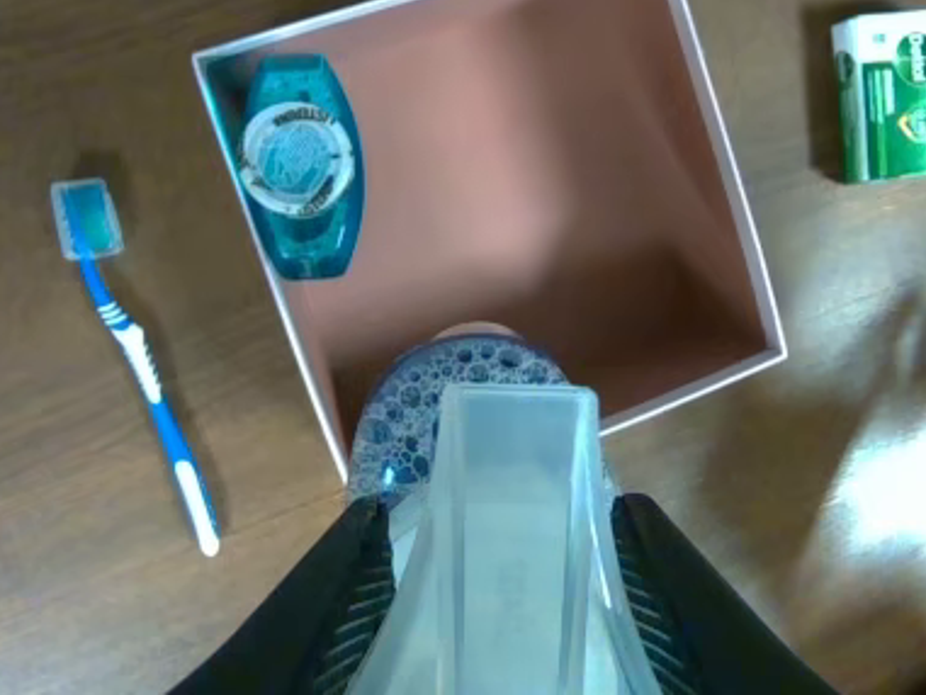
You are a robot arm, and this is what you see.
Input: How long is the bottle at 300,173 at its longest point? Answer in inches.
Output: 2.9
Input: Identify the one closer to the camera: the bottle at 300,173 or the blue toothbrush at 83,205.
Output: bottle
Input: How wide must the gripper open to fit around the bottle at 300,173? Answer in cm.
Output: 3.2
